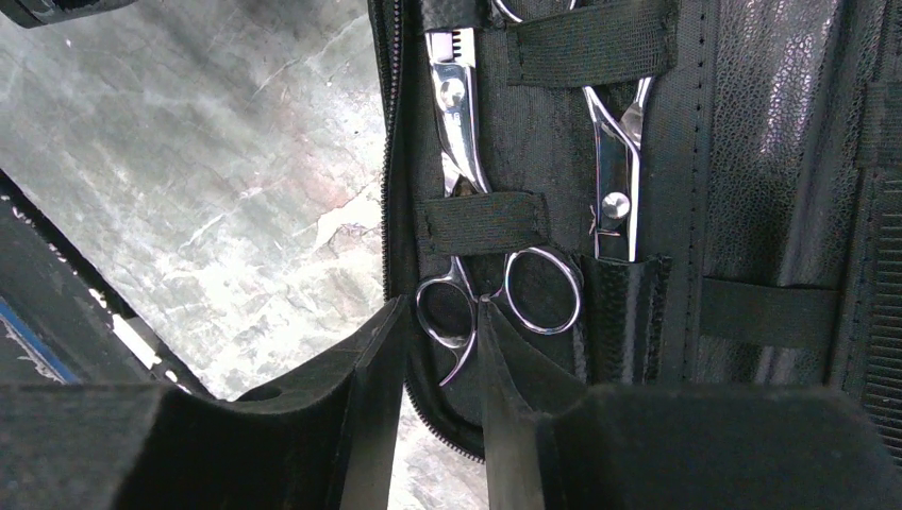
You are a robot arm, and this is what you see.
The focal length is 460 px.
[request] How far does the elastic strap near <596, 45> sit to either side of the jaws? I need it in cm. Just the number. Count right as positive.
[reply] 3.9
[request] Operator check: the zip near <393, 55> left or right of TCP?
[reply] left
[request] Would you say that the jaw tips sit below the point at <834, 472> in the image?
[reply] no
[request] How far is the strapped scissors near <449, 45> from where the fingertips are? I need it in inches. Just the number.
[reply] 3.1
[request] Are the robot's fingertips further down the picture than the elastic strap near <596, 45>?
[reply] yes
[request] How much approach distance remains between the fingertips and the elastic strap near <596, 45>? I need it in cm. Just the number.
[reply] 3.1
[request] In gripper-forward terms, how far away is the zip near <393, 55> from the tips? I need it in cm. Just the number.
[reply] 5.2
